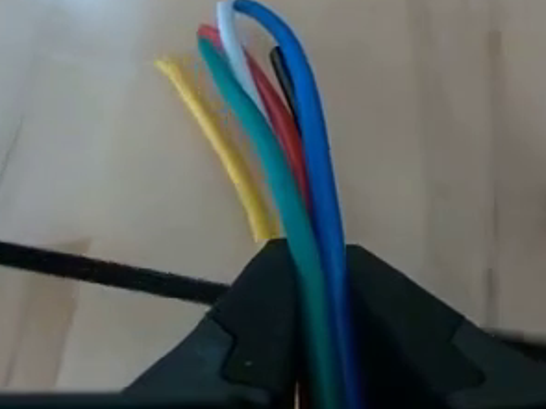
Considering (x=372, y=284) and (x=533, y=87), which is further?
(x=533, y=87)

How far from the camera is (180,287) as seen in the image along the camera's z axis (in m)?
0.142

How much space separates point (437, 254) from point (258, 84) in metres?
0.057

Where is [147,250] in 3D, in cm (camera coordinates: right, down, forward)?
(-3.2, 1.1, 15.1)

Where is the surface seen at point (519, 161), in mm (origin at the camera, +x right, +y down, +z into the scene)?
(51, -9, 126)

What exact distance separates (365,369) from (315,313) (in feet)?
0.034

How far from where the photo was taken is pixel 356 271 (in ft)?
0.307

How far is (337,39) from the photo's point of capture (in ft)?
0.534

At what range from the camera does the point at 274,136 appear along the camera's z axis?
0.404ft

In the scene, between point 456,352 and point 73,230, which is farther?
point 73,230

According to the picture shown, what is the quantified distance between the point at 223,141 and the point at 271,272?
0.224ft

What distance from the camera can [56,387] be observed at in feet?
0.464

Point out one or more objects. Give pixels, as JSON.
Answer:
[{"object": "cables", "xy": [276, 130]}]

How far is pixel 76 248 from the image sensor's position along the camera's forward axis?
161 millimetres

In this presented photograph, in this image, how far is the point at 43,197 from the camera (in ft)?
0.578

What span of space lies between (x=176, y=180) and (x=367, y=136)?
2.04 inches

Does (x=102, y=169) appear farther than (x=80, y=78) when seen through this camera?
No

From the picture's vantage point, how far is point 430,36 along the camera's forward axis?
15.1 centimetres
